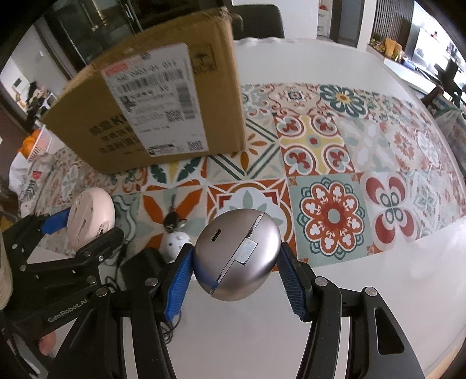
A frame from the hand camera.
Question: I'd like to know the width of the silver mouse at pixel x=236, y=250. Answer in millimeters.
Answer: 47

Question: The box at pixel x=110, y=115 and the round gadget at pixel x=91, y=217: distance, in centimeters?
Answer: 9.9

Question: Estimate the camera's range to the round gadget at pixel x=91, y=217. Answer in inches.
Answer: 4.7

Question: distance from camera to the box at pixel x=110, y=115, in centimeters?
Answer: 12.9

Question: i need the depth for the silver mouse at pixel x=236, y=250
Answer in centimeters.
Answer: 9.5

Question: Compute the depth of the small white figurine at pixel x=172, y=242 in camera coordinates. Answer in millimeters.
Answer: 157

